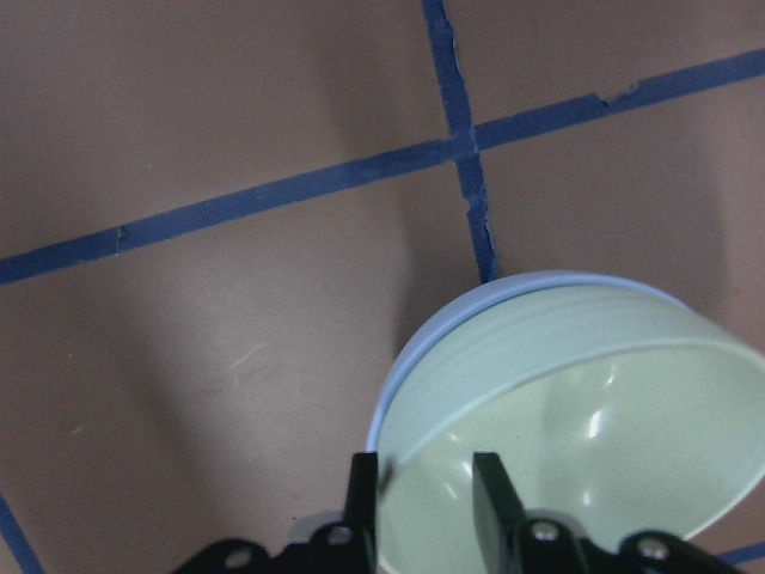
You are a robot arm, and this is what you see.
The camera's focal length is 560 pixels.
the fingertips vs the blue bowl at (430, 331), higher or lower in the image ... Lower.
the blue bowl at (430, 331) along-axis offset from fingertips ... 3.4 cm.
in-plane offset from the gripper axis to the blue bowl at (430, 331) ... Right: 0.4 cm, up: 3.9 cm.
